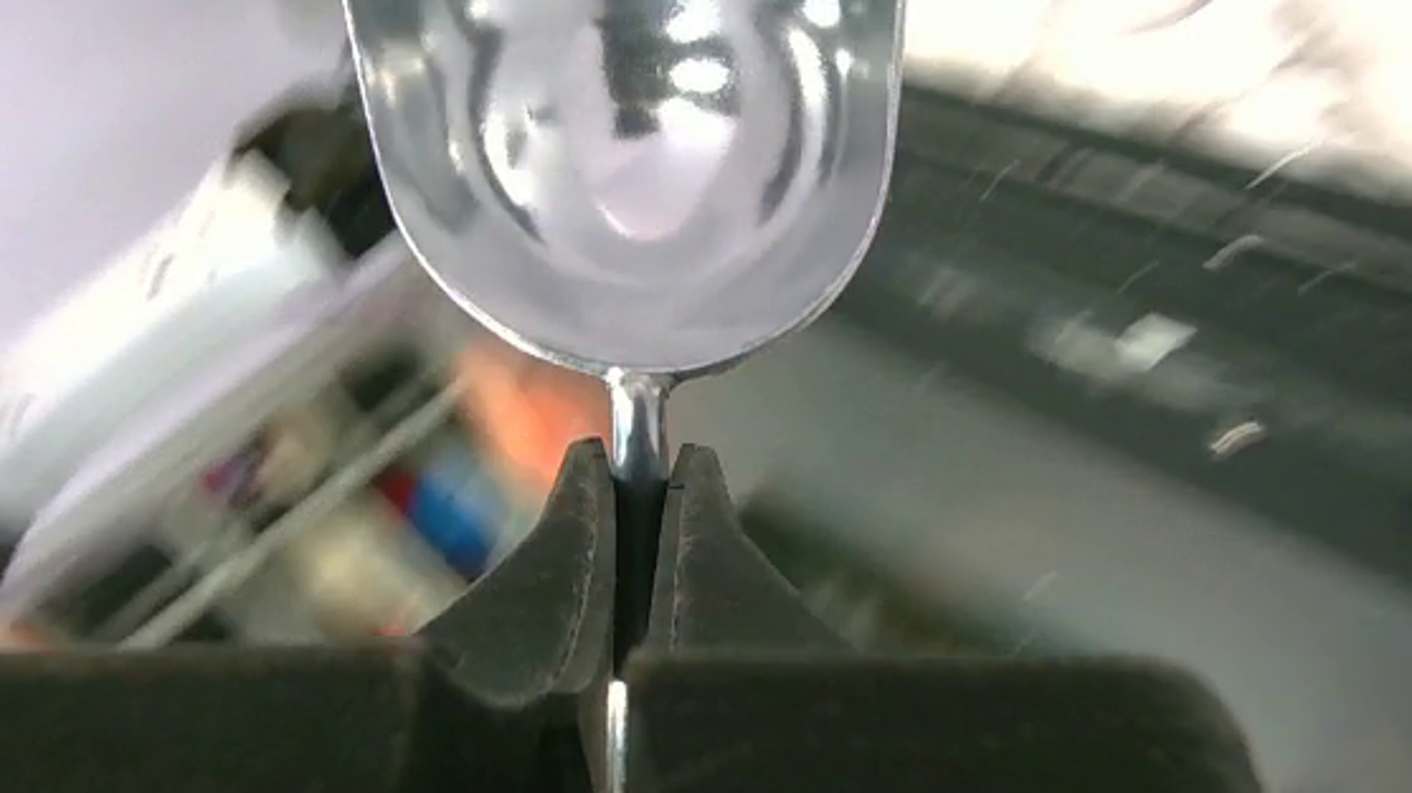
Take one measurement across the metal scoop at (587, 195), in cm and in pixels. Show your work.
True size ≈ 5.8 cm
Edge pixels: (391, 195), (883, 195)
Size in the image = 883 - 391 = 492 px
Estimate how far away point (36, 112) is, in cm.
67.0
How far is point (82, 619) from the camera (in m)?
2.57
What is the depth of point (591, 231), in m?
0.12
